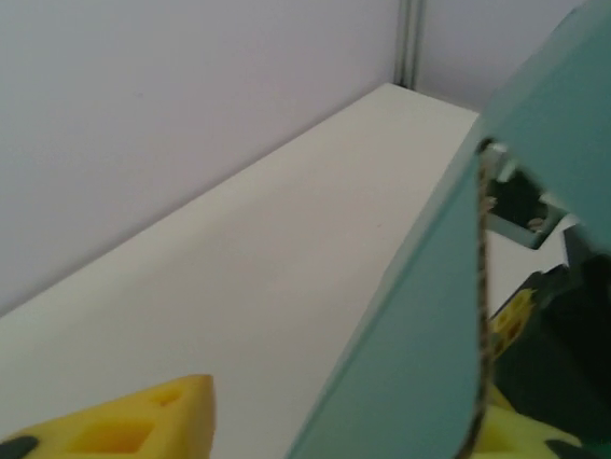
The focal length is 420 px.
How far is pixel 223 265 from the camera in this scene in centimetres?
50.7

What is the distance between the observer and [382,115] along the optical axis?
28.69 inches

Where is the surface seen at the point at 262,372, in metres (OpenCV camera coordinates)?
(-0.042, 0.138, 0.404)

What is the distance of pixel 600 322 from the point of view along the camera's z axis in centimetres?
18.7

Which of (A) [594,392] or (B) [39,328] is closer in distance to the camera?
(A) [594,392]

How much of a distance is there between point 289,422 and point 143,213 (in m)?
0.34

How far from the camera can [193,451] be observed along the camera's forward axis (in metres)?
0.07

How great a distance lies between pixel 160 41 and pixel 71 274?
0.995 ft

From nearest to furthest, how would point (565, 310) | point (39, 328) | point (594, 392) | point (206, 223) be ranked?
point (594, 392), point (565, 310), point (39, 328), point (206, 223)

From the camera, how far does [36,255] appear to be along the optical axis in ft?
1.55

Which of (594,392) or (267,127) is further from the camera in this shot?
(267,127)

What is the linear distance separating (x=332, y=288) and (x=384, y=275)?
6.1 cm

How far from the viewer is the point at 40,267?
1.588 feet

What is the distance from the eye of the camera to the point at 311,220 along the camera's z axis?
1.818 feet

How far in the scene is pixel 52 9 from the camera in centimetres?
37.8

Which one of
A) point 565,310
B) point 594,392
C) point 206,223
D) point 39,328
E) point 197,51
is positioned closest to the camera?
point 594,392

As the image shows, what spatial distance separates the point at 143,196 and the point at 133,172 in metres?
0.04

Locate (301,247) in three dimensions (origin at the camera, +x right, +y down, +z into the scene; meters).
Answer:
(-0.006, 0.022, 0.520)

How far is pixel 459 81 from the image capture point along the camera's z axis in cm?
75.9

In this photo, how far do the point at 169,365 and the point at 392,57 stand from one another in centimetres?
66.5

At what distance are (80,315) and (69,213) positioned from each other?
0.12m

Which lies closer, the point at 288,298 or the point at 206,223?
the point at 288,298

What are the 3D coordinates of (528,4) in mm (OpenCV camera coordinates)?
(319, -321, 620)
